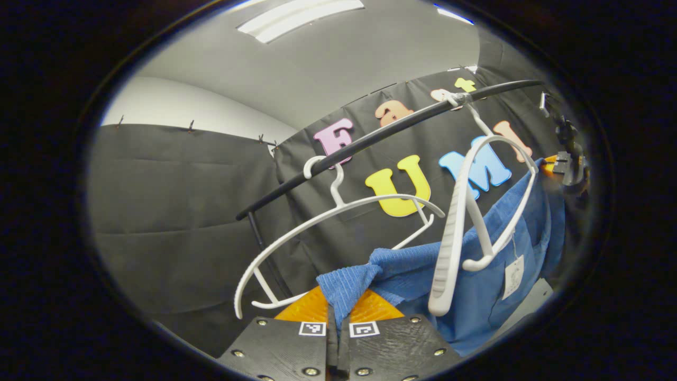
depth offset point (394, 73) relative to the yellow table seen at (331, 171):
Not in frame.
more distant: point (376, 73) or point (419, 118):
Point (376, 73).
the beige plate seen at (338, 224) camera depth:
Not in view.
